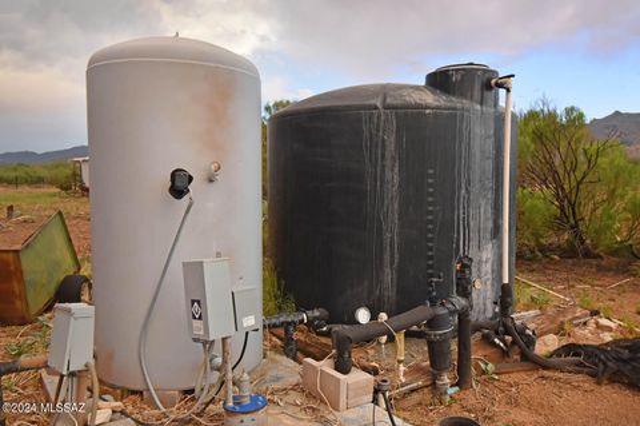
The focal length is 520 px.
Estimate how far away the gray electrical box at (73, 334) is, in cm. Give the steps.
Edges: (71, 303), (67, 374)
True size ≈ 34.6 cm
Size in pixels = √((71 − 67)² + (374 − 303)²) = 71 px
Distance = focal length × true size / size in pixels = 520 × 34.6 / 71 = 253.4 cm
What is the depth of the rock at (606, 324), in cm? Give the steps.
Edges: (595, 320), (618, 327)
True size ≈ 26.1 cm
Size in pixels = √((618 − 595)² + (327 − 320)²) = 24 px
Distance = focal length × true size / size in pixels = 520 × 26.1 / 24 = 565.5 cm
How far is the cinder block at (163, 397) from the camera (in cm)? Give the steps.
Edges: (142, 396), (180, 399)
True size ≈ 24.6 cm
Size in pixels = √((180 − 142)² + (399 − 396)²) = 38 px
Distance = focal length × true size / size in pixels = 520 × 24.6 / 38 = 336.6 cm
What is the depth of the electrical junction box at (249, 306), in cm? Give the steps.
Edges: (244, 286), (248, 331)
True size ≈ 27.0 cm
Size in pixels = √((248 − 244)² + (331 − 286)²) = 45 px
Distance = focal length × true size / size in pixels = 520 × 27.0 / 45 = 312.0 cm
